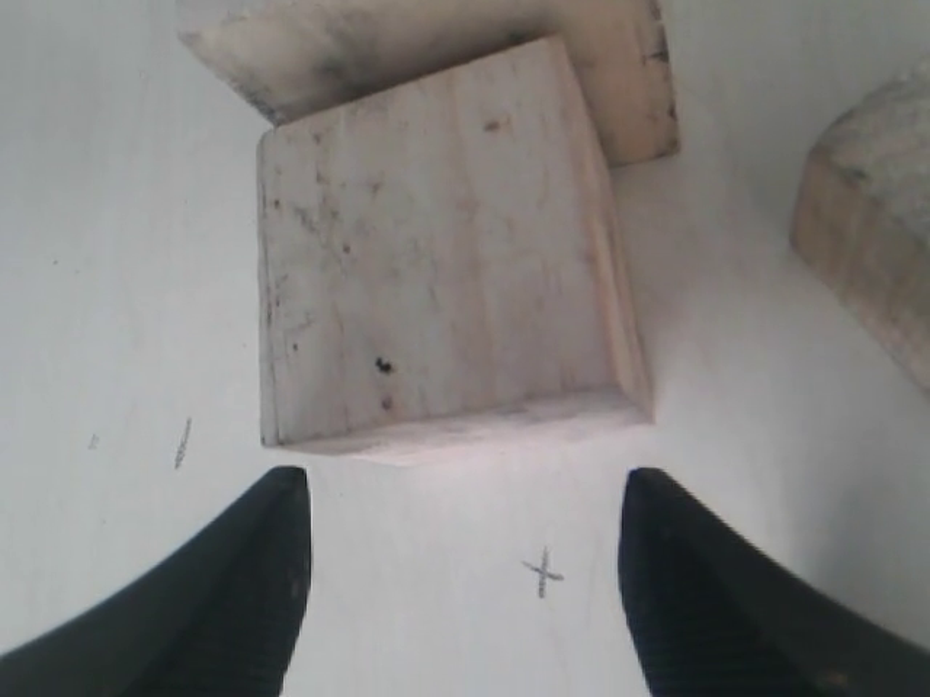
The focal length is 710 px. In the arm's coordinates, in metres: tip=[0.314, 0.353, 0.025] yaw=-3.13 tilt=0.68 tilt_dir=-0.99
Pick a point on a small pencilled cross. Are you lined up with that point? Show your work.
Small pencilled cross: at (541, 571)
Spot straight below the gripper: (534, 500)
Error right in the image ~ 0.002 m
Error up in the image ~ -0.015 m
Image right, in the arm's axes = (cos(yaw), sin(yaw)) = (cos(-3.13), sin(-3.13)) = (-1.000, -0.012)
Image up, in the arm's axes = (-sin(yaw), cos(yaw)) = (0.012, -1.000)
Move = error right * image right + error up * image up = 0.002 * (-1.000, -0.012) + (-0.015) * (0.012, -1.000) = (-0.002, 0.015) m
Goal = tip + move = (0.314, 0.353) + (-0.002, 0.015) = (0.312, 0.368) m
Distance to move = sqrt((-0.002)**2 + 0.015**2) = 0.015 m
Lined up (within 0.02 m)? 0.015 < 0.02, so yes
